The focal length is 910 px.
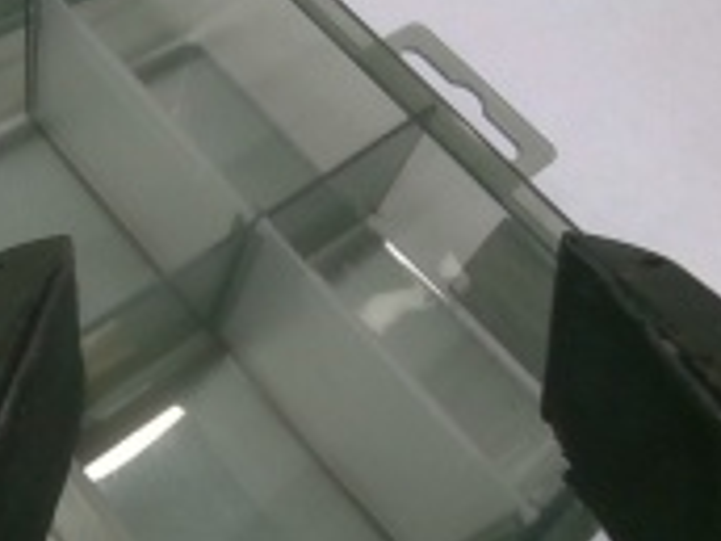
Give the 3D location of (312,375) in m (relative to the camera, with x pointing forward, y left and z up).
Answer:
(0.162, 0.009, -0.018)

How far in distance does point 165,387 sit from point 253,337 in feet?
0.067

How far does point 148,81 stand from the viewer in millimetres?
209

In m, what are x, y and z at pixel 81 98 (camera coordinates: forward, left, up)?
(0.170, 0.054, 0.033)

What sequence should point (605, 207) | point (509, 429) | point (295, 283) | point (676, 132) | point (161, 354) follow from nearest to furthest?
1. point (295, 283)
2. point (161, 354)
3. point (509, 429)
4. point (605, 207)
5. point (676, 132)

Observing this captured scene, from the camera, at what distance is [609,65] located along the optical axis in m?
0.264

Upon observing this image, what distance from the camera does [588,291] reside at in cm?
8.8

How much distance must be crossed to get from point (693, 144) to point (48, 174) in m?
0.171

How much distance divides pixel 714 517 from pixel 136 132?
120mm

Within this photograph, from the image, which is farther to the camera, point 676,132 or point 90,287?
point 676,132

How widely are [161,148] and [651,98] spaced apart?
157mm

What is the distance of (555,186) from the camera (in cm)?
23.5

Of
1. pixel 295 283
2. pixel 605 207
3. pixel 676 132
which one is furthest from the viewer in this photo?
pixel 676 132

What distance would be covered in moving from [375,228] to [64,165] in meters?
0.070

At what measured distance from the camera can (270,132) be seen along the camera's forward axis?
0.698 ft

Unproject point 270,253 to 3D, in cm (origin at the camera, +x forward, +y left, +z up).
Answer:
(15.0, 1.5, 0.3)

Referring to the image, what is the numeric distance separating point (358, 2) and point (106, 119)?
0.334ft

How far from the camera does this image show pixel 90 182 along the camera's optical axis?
186 millimetres

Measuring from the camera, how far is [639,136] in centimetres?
25.4

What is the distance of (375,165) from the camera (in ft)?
0.578

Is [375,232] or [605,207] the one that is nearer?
[375,232]

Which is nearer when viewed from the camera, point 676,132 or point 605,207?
point 605,207

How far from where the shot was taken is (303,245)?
0.185 m
